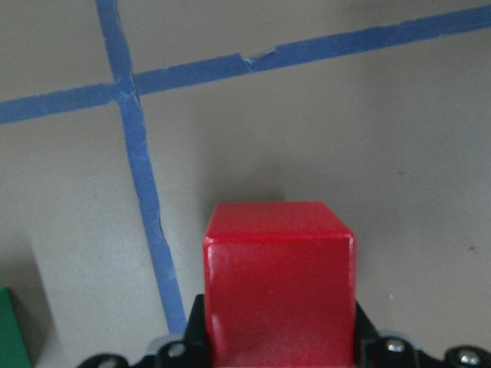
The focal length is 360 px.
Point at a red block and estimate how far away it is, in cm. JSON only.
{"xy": [280, 257], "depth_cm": 11.4}
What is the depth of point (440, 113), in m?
0.168
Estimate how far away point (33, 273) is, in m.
0.175
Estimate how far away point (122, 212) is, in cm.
17.1
